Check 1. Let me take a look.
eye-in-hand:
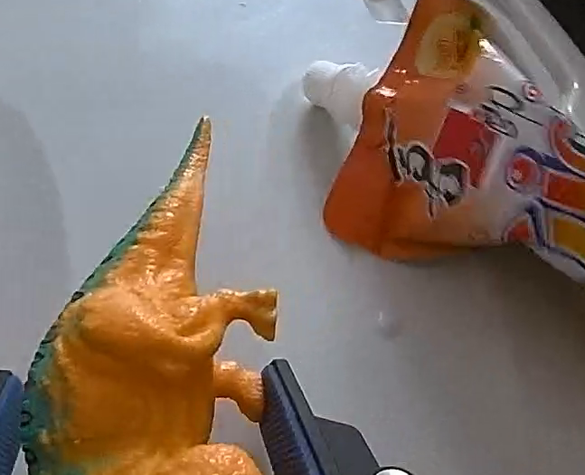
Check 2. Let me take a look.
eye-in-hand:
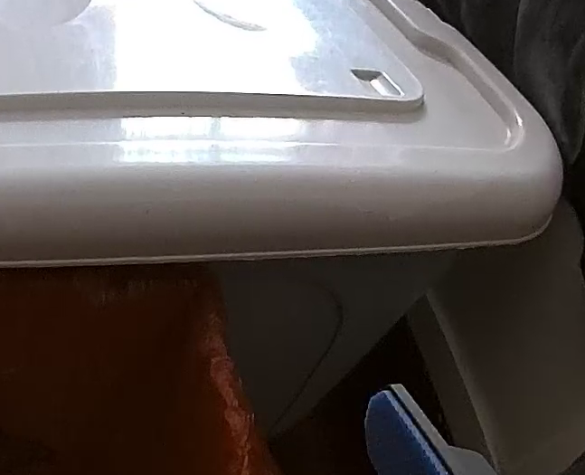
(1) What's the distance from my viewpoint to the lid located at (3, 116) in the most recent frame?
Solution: 18.9 centimeters
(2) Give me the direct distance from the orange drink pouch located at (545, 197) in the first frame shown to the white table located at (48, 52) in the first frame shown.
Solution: 17.1 centimeters
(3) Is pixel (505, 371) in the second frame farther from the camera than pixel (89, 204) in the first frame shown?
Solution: Yep
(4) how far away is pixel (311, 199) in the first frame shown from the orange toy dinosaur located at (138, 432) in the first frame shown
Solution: 9.5 centimeters
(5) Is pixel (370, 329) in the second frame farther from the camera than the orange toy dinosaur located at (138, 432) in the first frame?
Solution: Yep
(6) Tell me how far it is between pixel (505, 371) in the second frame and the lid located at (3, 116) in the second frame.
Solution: 37.6 centimeters
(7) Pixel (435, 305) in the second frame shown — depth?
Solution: 48.5 centimeters
